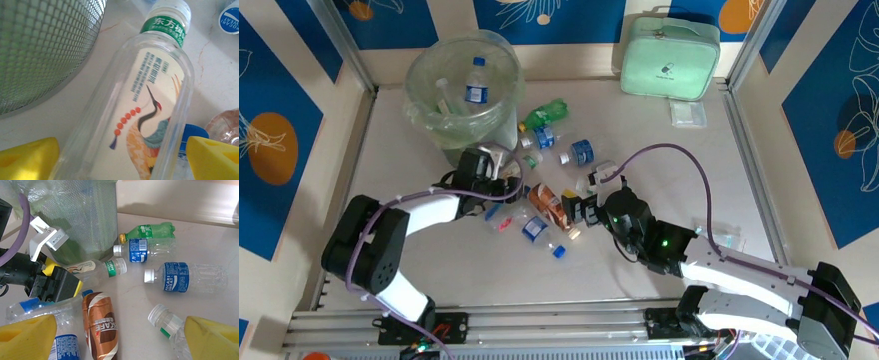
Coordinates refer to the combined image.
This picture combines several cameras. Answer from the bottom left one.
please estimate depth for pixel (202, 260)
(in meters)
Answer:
Pixel (202, 260) sits about 0.390 meters away.
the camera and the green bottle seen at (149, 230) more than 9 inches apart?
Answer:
yep
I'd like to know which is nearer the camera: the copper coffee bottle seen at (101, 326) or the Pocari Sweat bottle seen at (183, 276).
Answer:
The copper coffee bottle, by the look of it.
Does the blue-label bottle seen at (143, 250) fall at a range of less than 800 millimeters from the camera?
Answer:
yep
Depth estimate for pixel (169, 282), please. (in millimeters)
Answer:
Maybe 296 millimeters.
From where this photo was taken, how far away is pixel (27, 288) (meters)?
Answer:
That's 0.248 meters.
